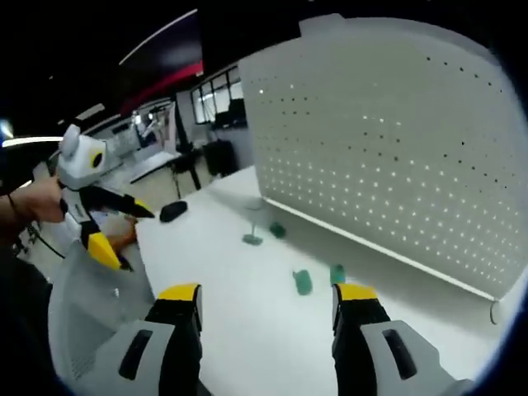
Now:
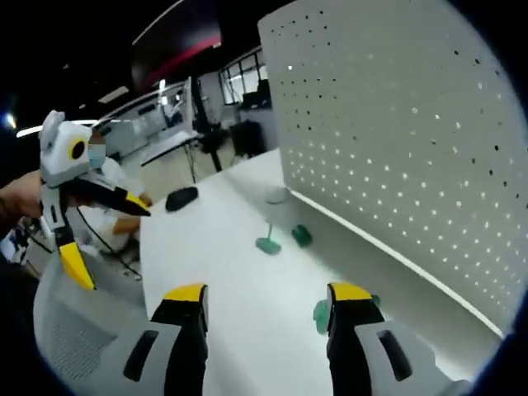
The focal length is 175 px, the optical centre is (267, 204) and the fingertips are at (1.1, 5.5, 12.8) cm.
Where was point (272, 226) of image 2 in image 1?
[254, 225]
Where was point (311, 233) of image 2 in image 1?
[285, 228]
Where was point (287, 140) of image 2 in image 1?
[261, 156]
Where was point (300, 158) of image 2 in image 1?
[273, 171]
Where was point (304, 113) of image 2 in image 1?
[277, 131]
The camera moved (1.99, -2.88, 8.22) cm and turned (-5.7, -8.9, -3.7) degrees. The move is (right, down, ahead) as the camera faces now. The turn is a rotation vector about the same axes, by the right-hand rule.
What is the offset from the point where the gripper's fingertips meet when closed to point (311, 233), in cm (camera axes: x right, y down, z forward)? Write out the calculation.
In image 1: (285, 228)
Lens distortion: small
Corrected for the turn = (285, 228) rotated by (5.7, 8.9, 3.7) degrees = (312, 213)
Disparity in y = 213 - 233 = -20 px
Pixels from centre = 213 - 204 = 9 px
Depth = (focal length × move down - pixels from centre × move ahead) / disparity = (175 × (-2.88) - 9 × 8.22) / (-20) = (-504 - 73.98) / (-20) = -577.98 / (-20) = 28.9 cm
Right of the camera ≈ 7.5 cm
Down from the camera ≈ 4.9 cm
Offset = (right, down, depth) - fingertips = (7.5, 4.9, 28.9) - (1.1, 5.5, 12.8) = (6.4, -0.6, 16.1) cm
Would the fingertips close on that exact spot? no
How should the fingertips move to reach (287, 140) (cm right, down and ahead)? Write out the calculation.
In image 1: (261, 156)
Lens distortion: small
Corrected for the turn = (261, 156) rotated by (5.7, 8.9, 3.7) degrees = (292, 137)
Disparity in x = 292 - 287 = 5 px, too small to triangulate
Estimated depth ≈ 30.9 cm
Right of the camera ≈ 3.8 cm
Down from the camera ≈ -11.8 cm
Offset = (right, down, depth) - fingertips = (3.8, -11.8, 30.9) - (1.1, 5.5, 12.8) = (2.7, -17.3, 18.1) cm
Would the fingertips close on that exact spot? no
